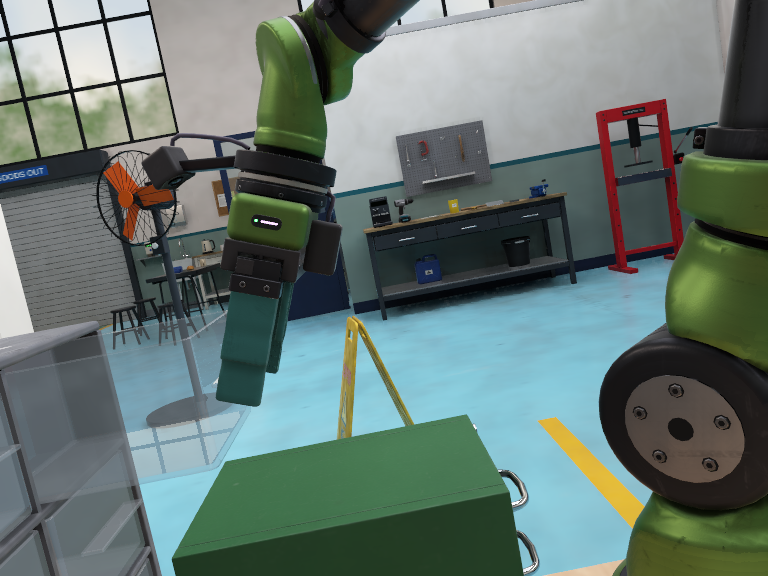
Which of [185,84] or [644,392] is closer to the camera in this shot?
[644,392]

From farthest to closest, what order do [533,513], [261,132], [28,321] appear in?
[533,513] > [28,321] > [261,132]

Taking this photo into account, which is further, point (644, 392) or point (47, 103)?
point (47, 103)

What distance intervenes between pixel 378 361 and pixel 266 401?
5.482 feet

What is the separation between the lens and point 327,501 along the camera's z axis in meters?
0.76

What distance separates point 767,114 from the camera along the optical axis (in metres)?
0.25

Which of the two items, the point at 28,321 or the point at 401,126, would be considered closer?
the point at 28,321

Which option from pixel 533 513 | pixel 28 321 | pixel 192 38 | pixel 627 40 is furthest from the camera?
pixel 192 38

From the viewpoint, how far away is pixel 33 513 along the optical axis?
369 mm

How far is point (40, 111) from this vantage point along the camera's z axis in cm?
990.3

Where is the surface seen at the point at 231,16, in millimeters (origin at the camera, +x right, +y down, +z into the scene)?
(-2497, -4445, 9763)

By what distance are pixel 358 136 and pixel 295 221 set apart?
5.88 m

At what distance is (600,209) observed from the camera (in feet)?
20.47

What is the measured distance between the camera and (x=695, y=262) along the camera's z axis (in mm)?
278

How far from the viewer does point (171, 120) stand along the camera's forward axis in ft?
32.82

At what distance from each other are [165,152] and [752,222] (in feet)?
1.16

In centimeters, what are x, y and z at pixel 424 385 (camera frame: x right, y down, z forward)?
(22.4, 54.0, 330.1)

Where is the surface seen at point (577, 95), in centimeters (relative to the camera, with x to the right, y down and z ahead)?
(197.8, -196.8, 609.7)

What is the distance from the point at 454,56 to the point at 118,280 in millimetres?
7005

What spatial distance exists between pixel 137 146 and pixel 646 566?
425.84 inches

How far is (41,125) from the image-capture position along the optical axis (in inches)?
390.91

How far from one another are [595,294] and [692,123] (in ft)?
8.52

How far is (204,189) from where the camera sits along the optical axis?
1006.0cm
